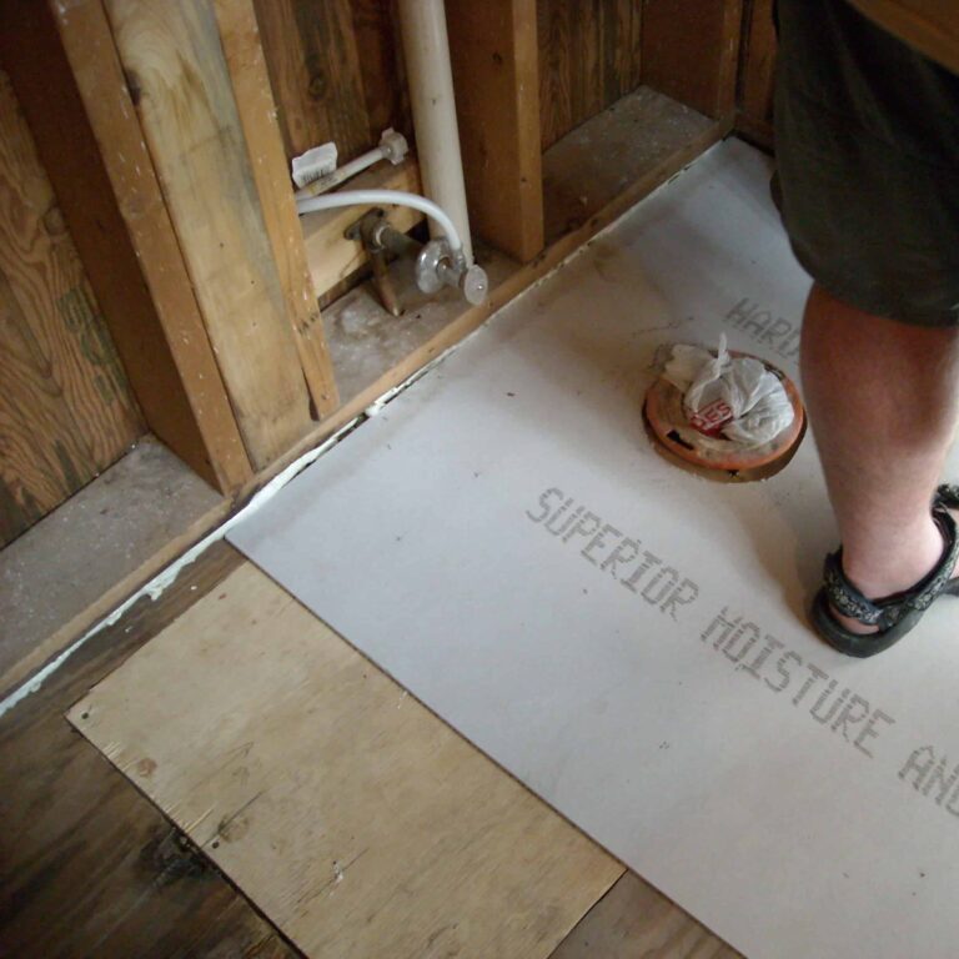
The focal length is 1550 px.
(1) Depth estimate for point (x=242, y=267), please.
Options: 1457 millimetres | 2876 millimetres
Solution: 1457 millimetres
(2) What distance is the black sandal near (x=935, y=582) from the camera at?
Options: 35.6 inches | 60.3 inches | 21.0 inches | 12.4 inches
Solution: 60.3 inches
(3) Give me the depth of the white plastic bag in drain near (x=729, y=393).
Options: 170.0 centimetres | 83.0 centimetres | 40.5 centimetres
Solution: 170.0 centimetres
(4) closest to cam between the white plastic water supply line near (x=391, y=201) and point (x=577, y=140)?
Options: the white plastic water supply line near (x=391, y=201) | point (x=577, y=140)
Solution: the white plastic water supply line near (x=391, y=201)
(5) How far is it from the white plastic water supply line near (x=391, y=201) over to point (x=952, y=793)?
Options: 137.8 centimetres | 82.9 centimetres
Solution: 82.9 centimetres
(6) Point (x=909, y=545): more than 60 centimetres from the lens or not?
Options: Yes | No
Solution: Yes
